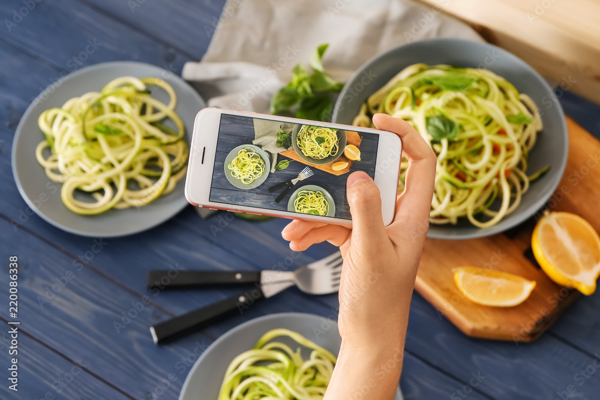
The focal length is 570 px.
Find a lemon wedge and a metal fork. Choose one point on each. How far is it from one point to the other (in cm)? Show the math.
Lemon wedge: at (492, 286), depth ≈ 53.8 cm
Metal fork: at (242, 301), depth ≈ 55.5 cm
Offset across the image ≈ 23.9 cm
Depth offset = 55.5 - 53.8 = 1.7 cm
Distance = √(offset across the image² + depth offset²) = √(23.9² + 1.7²) = 24.0 cm
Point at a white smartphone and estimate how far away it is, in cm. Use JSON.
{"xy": [286, 165], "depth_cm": 43.3}
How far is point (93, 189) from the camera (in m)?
0.573
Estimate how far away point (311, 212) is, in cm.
43.1
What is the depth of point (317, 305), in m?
0.573
